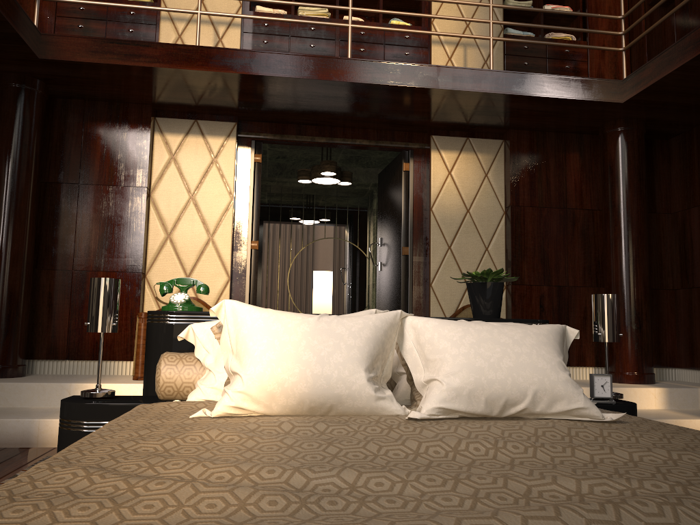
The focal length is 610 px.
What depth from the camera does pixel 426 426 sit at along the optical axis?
4.27 feet

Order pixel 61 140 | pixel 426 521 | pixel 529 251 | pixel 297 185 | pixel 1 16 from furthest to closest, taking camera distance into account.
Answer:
pixel 297 185
pixel 529 251
pixel 61 140
pixel 1 16
pixel 426 521

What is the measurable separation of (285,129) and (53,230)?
1.82 m

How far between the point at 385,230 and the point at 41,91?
2799 millimetres

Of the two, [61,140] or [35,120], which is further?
[61,140]

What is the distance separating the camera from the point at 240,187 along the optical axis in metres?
4.62

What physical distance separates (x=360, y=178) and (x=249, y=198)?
1898 mm

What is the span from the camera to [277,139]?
4.70 meters

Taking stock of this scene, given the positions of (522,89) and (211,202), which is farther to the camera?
(211,202)

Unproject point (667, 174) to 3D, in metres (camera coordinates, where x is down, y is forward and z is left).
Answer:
(-0.71, 4.88, -2.56)

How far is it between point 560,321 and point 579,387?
10.6 ft

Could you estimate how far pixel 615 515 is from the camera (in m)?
0.69

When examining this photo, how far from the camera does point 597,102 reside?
13.7ft

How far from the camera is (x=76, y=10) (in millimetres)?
4527

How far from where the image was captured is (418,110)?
14.4ft

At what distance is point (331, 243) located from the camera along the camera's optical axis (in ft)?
21.3

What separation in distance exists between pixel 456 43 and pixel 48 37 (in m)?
2.96

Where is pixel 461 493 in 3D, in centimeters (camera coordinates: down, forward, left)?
(30, 79, -15)

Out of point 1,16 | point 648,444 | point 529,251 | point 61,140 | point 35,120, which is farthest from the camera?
point 529,251

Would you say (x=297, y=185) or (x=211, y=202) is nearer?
(x=211, y=202)

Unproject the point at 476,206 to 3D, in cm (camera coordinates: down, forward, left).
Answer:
(-43, 472, -98)

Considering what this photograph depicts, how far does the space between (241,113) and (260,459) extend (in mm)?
3832

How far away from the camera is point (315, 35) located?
4.76 meters
